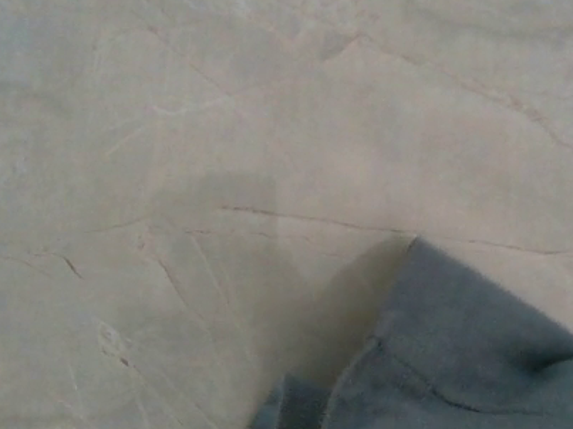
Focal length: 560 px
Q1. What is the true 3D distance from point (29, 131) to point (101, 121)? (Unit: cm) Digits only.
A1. 1.7

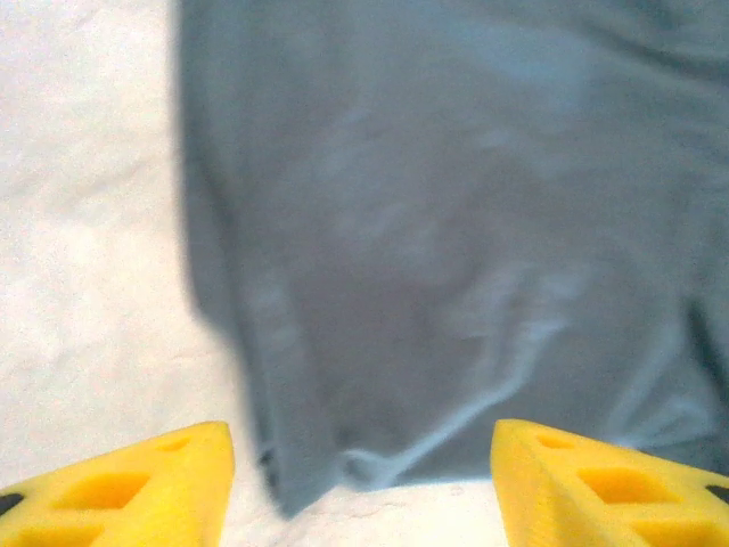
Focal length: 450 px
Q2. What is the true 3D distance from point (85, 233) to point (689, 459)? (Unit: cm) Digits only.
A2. 42.1

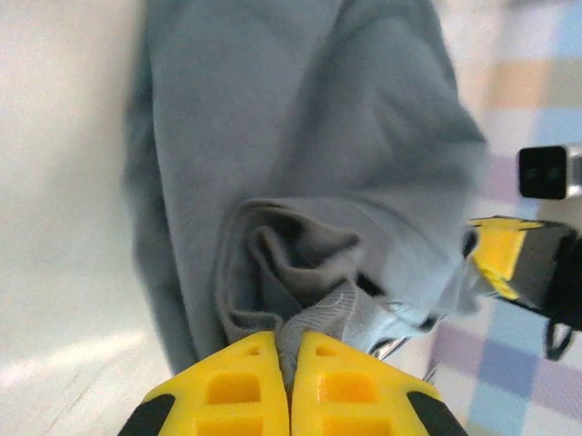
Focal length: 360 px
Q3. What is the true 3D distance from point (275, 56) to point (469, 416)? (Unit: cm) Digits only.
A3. 80.5

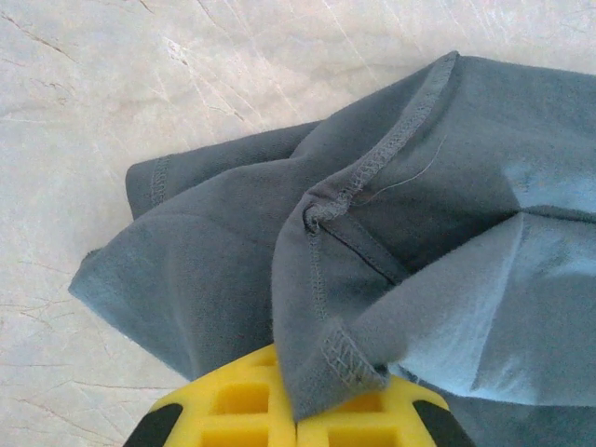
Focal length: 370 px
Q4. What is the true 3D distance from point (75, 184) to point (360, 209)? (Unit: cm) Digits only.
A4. 12.5

